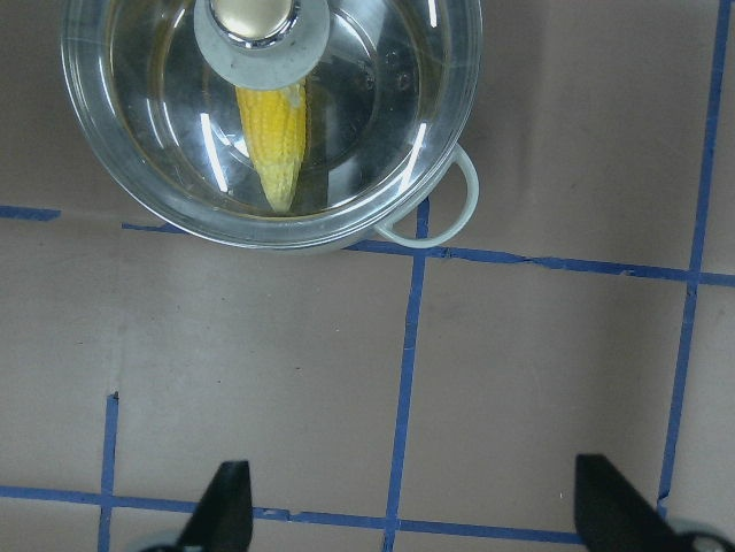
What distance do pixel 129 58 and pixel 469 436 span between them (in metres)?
0.385

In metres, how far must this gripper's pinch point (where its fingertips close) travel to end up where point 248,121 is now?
0.260

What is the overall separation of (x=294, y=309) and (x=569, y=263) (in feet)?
0.776

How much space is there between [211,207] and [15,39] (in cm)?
28.0

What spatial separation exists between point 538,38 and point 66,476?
21.48 inches

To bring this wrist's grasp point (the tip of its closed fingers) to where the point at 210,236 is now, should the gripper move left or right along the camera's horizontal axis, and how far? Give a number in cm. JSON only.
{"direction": "left", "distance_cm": 10.3}

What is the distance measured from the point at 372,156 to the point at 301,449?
25.3 centimetres

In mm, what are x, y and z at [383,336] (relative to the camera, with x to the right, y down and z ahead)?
(11, 51, 455)

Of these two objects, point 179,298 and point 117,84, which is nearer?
point 117,84

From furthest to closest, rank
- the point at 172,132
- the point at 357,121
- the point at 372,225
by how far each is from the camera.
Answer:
the point at 357,121
the point at 172,132
the point at 372,225

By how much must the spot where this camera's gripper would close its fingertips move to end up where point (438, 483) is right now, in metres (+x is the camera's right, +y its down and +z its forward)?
(0.047, 0.122, 0.304)

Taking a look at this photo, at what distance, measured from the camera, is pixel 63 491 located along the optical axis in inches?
18.03

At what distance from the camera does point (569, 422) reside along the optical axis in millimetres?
464

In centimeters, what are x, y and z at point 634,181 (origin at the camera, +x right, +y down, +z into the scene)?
(22.4, -8.0, 45.2)

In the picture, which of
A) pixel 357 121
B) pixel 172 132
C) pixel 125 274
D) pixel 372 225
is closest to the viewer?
pixel 372 225

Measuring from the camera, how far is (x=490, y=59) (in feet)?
1.455

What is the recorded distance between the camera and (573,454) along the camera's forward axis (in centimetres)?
46.6

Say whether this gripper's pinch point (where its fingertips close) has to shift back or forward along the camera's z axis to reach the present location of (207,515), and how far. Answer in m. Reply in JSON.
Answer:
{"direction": "back", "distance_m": 0.044}

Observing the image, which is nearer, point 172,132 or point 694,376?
point 172,132

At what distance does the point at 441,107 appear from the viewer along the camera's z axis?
0.320 metres

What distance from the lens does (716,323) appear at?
18.17 inches

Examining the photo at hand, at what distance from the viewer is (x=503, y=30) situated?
44.2 cm

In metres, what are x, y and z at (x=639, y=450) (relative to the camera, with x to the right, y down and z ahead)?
(0.236, 0.152, 0.467)

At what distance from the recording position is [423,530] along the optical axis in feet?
1.529

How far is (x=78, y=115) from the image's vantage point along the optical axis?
0.982 feet

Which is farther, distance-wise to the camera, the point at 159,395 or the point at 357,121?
the point at 159,395

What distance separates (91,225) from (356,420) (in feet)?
0.908
